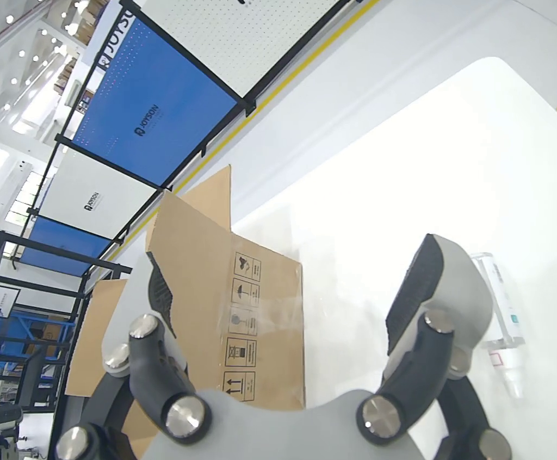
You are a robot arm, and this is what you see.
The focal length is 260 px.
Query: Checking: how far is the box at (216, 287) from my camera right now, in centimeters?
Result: approx. 31.5 centimeters
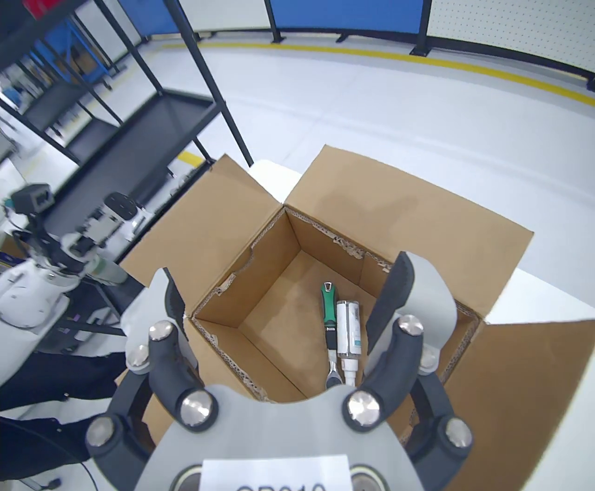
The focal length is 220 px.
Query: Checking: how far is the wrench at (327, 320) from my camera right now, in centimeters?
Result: approx. 39.6 centimeters
